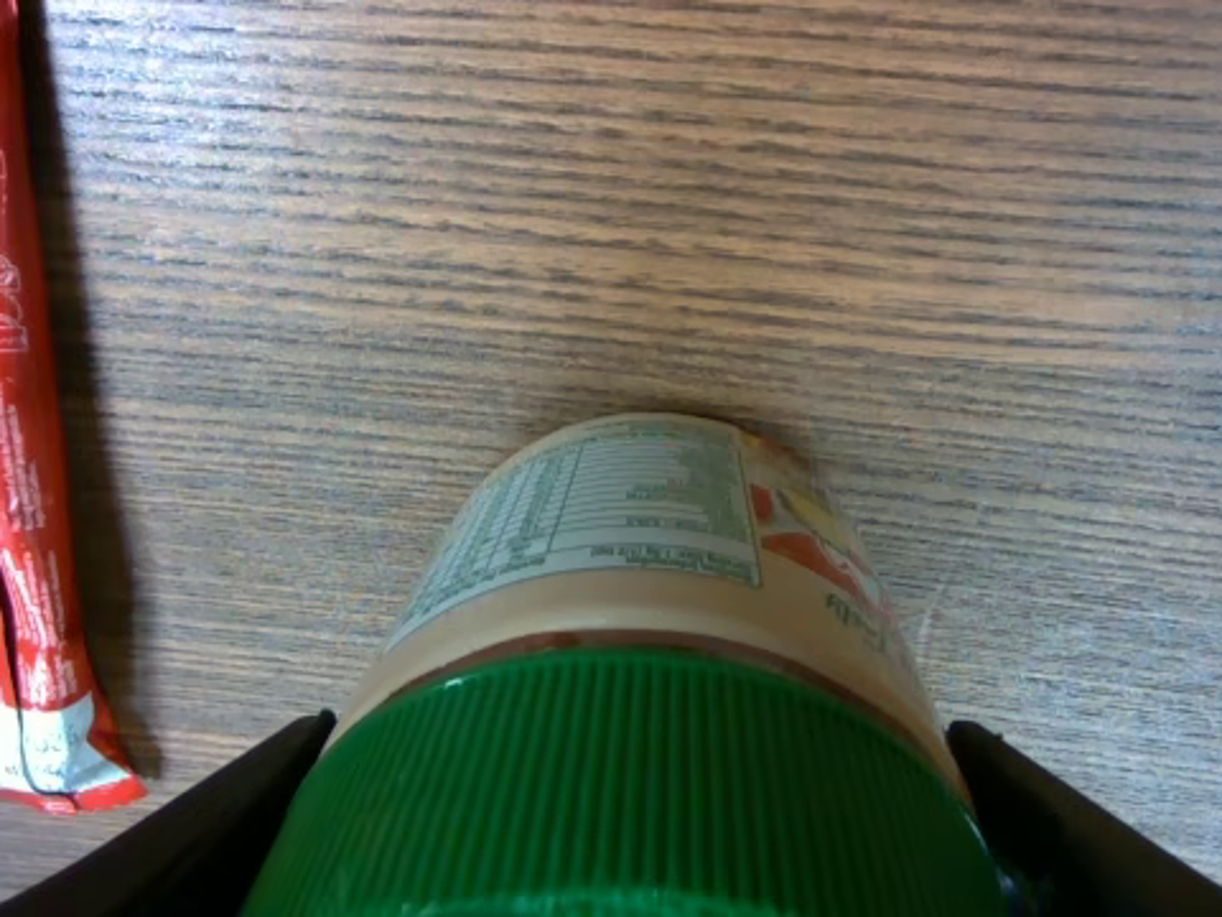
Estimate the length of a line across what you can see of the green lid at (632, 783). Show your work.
True span: about 5.1 cm
Edge pixels: (304, 783), (943, 783)
Span in pixels = 943 - 304 = 639 px
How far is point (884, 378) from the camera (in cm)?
12.0
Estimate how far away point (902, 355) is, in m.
0.118
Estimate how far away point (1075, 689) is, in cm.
13.7
